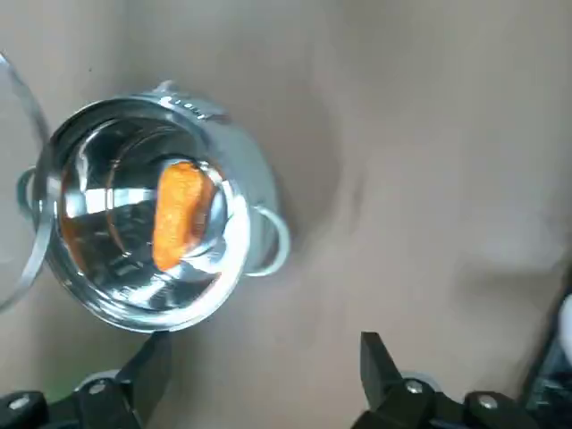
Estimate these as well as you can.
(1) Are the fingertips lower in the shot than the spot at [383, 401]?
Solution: no
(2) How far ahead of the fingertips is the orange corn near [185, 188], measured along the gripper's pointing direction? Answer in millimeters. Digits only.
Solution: 250
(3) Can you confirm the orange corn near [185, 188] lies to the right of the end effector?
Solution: no
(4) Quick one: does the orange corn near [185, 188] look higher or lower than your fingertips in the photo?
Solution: higher
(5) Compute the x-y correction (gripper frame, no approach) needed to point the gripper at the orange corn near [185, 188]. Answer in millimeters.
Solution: left by 109 / up by 58
